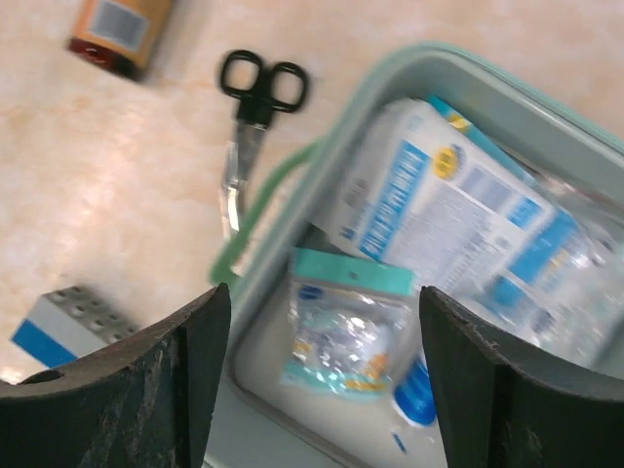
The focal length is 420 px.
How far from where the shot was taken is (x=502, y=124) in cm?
22.9

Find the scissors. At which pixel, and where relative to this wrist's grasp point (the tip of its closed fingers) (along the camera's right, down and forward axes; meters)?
(252, 117), offset (-0.045, -0.101, 0.142)

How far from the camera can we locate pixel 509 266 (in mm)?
232

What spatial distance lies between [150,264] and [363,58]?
0.679 feet

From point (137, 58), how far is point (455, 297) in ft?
0.809

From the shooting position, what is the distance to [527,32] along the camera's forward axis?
27.3 centimetres

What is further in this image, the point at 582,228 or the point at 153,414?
the point at 582,228

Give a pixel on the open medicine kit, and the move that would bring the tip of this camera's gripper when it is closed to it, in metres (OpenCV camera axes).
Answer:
(585, 132), offset (0.128, -0.071, 0.047)

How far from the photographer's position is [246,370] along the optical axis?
0.969 ft

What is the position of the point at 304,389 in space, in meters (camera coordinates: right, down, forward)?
(-0.005, 0.108, 0.293)

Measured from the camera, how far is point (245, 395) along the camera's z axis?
293 millimetres

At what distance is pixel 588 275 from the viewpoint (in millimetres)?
228

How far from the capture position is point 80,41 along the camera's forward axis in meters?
0.260

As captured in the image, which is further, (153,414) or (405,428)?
(405,428)

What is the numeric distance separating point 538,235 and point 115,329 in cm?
27.7

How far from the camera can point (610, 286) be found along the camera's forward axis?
0.232 meters

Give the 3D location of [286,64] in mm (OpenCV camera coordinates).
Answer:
(-17, -114, 287)

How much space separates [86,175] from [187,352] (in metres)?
0.252

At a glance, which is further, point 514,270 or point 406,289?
point 406,289
